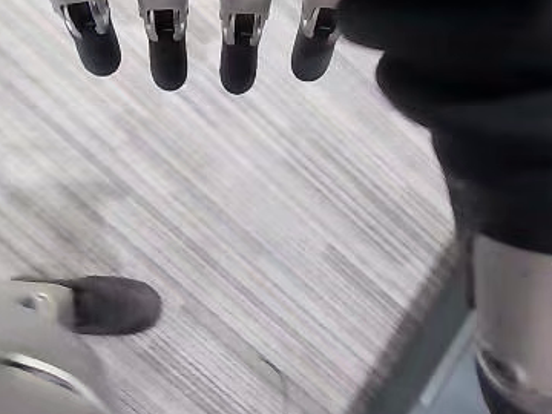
Has pixel 80,269 got more than 40 inches of space between it and the camera?
no

What's the straight distance from pixel 88,230 over to pixel 16,22? Tell me briefly.
Just about 10.8 inches.

Between pixel 132,216 and pixel 197,141, what's the distance? Answer in a sentence.
It's about 5.1 inches.

Range to pixel 132,216? Tell me briefly.
Roughly 22.2 inches.

